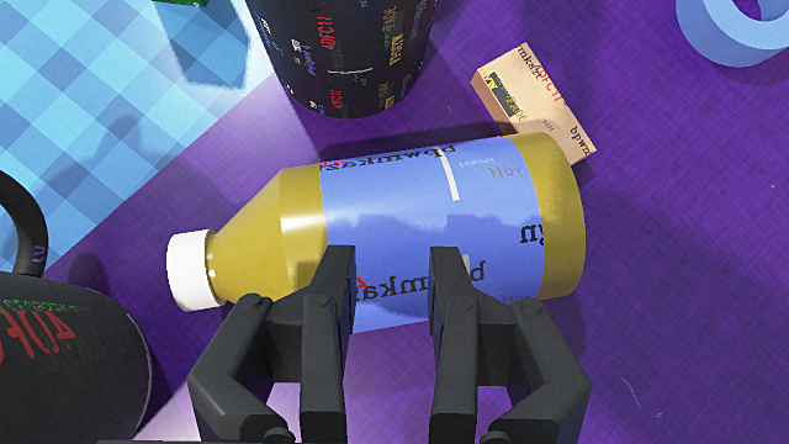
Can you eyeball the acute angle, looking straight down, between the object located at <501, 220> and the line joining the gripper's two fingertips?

About 10 deg.

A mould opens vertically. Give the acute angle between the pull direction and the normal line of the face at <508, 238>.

About 15 deg.

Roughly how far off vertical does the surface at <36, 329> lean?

About 3 deg.

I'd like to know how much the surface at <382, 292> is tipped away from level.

About 37 deg.

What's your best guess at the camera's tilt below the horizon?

About 82 deg.

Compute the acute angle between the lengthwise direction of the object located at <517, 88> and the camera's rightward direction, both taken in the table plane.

About 59 deg.

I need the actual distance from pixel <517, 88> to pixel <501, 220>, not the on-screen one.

About 3.5 inches.

